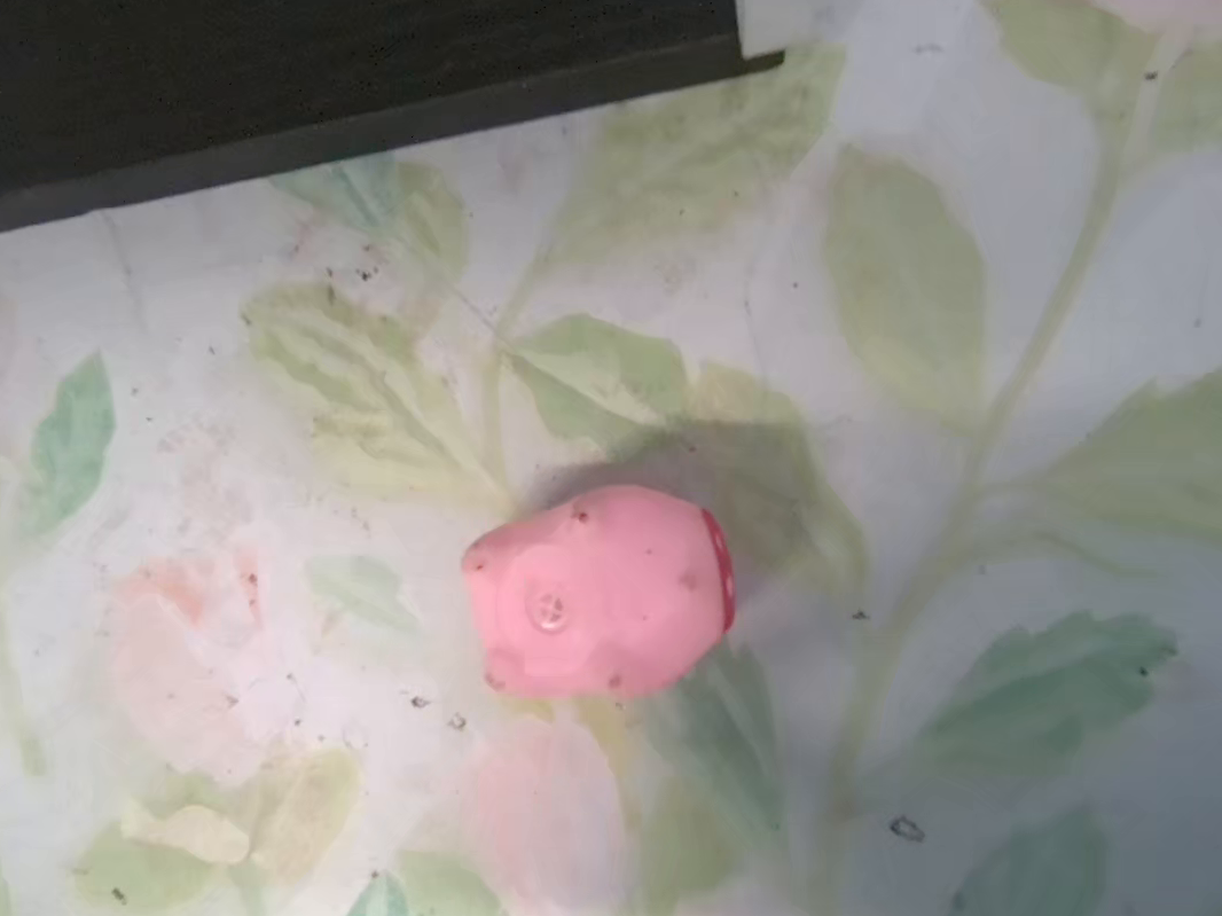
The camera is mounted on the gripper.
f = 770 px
**Figure out the length of the pink pig seen at column 602, row 584.**
4.1 cm.

**Looking at this photo, what's the depth of the pink pig seen at column 602, row 584?**
11.6 cm.

